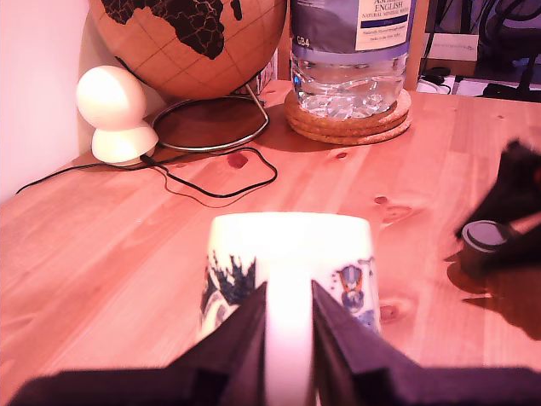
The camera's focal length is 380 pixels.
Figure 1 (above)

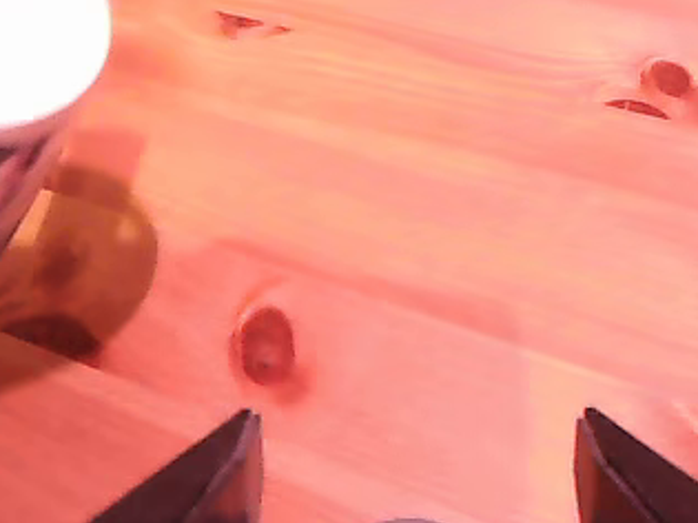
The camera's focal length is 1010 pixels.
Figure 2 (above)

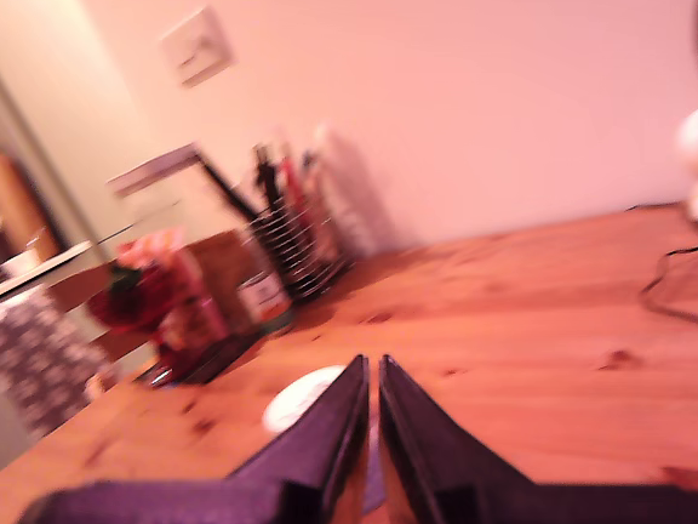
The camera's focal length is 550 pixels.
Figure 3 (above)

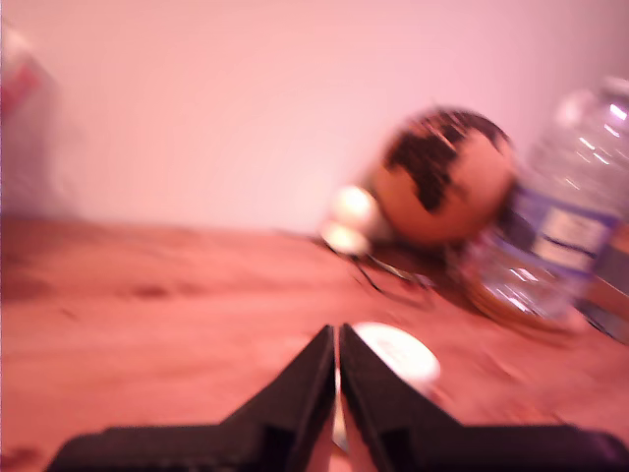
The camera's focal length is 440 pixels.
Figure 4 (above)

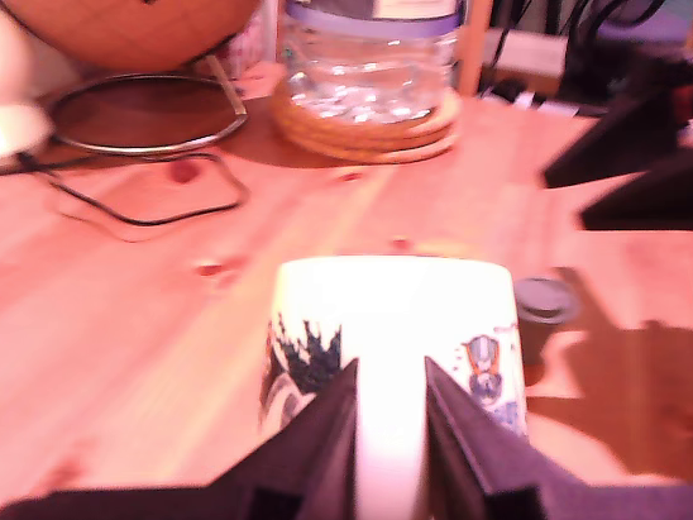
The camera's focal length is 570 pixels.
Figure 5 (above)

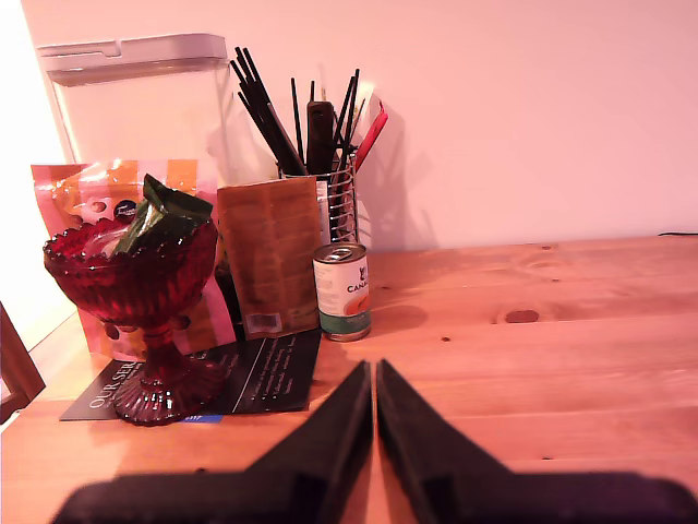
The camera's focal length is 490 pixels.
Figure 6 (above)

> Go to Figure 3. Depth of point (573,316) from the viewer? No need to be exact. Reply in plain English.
The distance from the camera to point (573,316) is 52 centimeters.
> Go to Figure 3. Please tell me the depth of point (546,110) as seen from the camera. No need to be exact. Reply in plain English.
From where the picture was taken, point (546,110) is about 69 centimeters away.
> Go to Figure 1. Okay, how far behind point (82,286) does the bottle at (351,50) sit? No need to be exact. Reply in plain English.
The range offset of the bottle at (351,50) beyond point (82,286) is 11 centimeters.
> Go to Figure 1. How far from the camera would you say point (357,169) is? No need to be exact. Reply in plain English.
In camera coordinates, point (357,169) has a depth of 48 centimeters.
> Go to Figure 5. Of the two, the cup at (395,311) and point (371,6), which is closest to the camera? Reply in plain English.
The cup at (395,311) and point (371,6) differ in depth, and the closer of them is the cup at (395,311).
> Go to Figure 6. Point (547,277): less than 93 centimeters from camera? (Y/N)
Y
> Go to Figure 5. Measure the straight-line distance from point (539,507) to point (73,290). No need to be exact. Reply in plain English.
Going straight from point (539,507) to point (73,290) covers 34 centimeters.
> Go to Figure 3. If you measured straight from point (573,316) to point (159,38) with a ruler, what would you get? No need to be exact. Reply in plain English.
Taking depth into account, point (573,316) and point (159,38) are 88 centimeters apart.
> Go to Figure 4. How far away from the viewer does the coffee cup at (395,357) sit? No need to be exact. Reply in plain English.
The coffee cup at (395,357) has a depth from the camera of 37 centimeters.
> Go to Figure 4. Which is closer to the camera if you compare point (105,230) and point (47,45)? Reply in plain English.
In the comparison between point (105,230) and point (47,45), the closer to the camera is point (47,45).
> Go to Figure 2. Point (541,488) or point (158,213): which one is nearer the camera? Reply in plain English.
The nearer to the camera, of point (541,488) and point (158,213), is point (541,488).
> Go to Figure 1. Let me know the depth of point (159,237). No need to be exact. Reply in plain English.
Point (159,237) lies at roughly 40 centimeters from the camera.
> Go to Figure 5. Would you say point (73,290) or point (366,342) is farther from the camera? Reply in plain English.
Of point (73,290) and point (366,342), the one with the larger depth is point (73,290).
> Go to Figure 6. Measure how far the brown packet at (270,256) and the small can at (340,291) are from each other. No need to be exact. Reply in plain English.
The 3D distance between the brown packet at (270,256) and the small can at (340,291) comes to 8 centimeters.
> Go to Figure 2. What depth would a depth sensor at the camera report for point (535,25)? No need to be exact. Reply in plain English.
The distance from the camera to point (535,25) is 34 centimeters.
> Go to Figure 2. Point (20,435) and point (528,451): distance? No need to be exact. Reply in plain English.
The straight-line distance between point (20,435) and point (528,451) is 13 centimeters.
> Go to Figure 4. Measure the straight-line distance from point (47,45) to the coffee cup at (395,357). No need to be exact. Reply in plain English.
The distance separating point (47,45) and the coffee cup at (395,357) is roughly 57 centimeters.
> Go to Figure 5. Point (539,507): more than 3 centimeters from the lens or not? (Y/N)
Y
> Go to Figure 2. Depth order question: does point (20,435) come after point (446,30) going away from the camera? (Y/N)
N
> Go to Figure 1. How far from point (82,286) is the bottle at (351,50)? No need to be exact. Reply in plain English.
Measured point to point, the bottle at (351,50) and point (82,286) are 38 centimeters apart.
